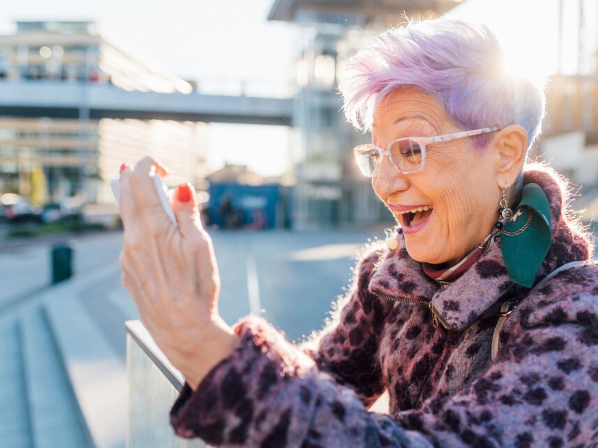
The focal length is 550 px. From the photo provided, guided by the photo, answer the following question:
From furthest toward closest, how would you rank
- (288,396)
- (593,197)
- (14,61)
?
(14,61)
(593,197)
(288,396)

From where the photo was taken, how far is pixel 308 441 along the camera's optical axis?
2.75 feet

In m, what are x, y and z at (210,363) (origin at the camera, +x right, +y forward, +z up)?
(-0.14, 0.88, -0.22)

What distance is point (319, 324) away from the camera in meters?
6.22

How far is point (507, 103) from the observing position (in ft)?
4.23

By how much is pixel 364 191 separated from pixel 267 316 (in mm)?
19827

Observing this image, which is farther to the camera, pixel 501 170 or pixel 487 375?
pixel 501 170

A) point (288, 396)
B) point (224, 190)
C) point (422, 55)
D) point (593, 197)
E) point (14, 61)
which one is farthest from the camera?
point (14, 61)

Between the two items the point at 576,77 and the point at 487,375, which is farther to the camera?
the point at 576,77

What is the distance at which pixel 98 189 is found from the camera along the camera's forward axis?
178ft

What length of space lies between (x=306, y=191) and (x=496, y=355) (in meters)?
24.3

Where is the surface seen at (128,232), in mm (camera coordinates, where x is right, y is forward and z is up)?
(-283, 908, -15)

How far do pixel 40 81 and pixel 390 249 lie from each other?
1186 inches

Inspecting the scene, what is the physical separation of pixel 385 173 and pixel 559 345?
584 mm

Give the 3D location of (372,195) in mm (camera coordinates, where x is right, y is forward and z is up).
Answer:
(3426, 25504, 1329)

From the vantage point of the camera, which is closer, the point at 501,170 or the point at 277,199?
the point at 501,170

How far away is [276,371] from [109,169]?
7771cm

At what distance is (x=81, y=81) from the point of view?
27768mm

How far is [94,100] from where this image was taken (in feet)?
87.7

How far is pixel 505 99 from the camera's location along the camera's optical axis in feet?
4.22

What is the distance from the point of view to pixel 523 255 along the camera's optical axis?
3.87ft

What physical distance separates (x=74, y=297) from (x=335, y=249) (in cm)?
847

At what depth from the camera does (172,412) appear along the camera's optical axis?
0.91 meters
